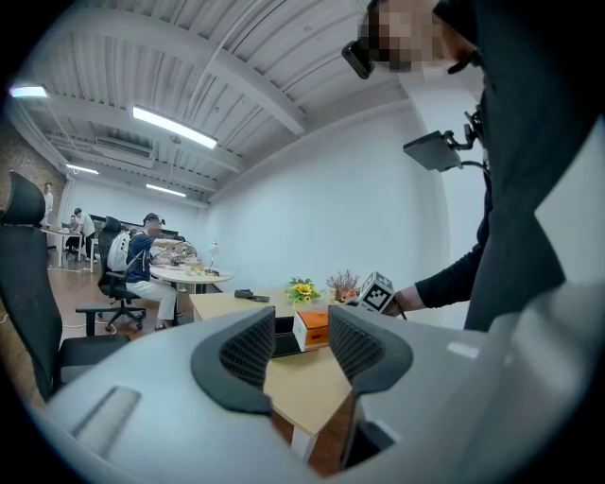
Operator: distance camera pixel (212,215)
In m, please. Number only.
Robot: 4.18
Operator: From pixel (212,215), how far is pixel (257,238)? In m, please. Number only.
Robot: 3.02
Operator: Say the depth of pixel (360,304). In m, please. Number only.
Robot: 0.33
